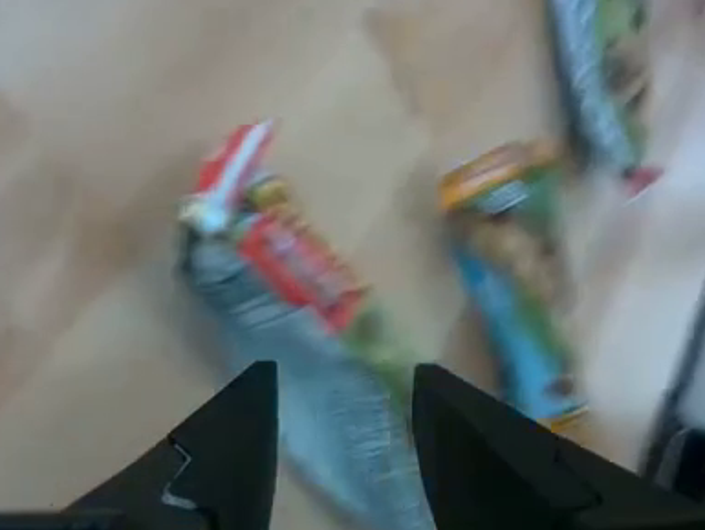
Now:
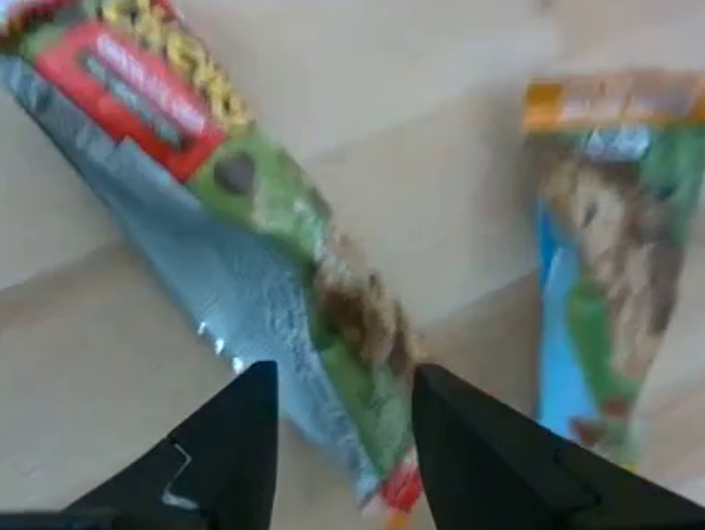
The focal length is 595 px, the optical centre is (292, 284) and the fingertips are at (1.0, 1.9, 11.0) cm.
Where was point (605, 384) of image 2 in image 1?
[558, 358]
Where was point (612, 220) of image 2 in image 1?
[524, 250]
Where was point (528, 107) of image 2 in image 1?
[443, 189]
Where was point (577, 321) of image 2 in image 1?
[532, 323]
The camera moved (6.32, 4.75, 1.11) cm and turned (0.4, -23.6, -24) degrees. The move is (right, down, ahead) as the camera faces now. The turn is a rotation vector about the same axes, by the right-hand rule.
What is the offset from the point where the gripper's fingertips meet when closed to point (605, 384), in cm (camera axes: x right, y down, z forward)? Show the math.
In image 1: (558, 358)
Lens distortion: small
With the camera's turn undone = (558, 358) rotated by (-0.4, 23.6, 24) degrees = (853, 585)
Parallax in x = 853 - 605 = 248 px
Pixels from centre = 853 - 292 = 561 px
Depth = (focal length × move right - pixels from centre × move ahead) / parallax = (595 × 6.32 - 561 × 1.11) / 248 = (3760.4 - 622.71) / 248 = 3137.69 / 248 = 12.7 cm
Right of the camera = (x - centre x) × depth / focal length = (605 - 292) × 12.7 / 595 = 6.7 cm
Down from the camera = (y - centre y) × depth / focal length = (384 - 284) × 12.7 / 595 = 2.1 cm
Offset = (right, down, depth) - fingertips = (6.7, 2.1, 12.7) - (1.0, 1.9, 11.0) = (5.7, 0.2, 1.7) cm
Between the fingers? no
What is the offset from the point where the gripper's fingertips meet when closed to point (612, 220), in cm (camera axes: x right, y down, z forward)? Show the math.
In image 1: (524, 250)
Lens distortion: small
With the camera's turn undone = (524, 250) rotated by (-0.4, 23.6, 24) degrees = (866, 434)
Parallax in x = 866 - 612 = 254 px
Pixels from centre = 866 - 292 = 574 px
Depth = (focal length × move right - pixels from centre × move ahead) / parallax = (595 × 6.32 - 574 × 1.11) / 254 = (3760.4 - 637.14) / 254 = 3123.26 / 254 = 12.3 cm
Right of the camera = (x - centre x) × depth / focal length = (612 - 292) × 12.3 / 595 = 6.6 cm
Down from the camera = (y - centre y) × depth / focal length = (220 - 284) × 12.3 / 595 = -1.3 cm
Offset = (right, down, depth) - fingertips = (6.6, -1.3, 12.3) - (1.0, 1.9, 11.0) = (5.6, -3.2, 1.3) cm
Between the fingers? no
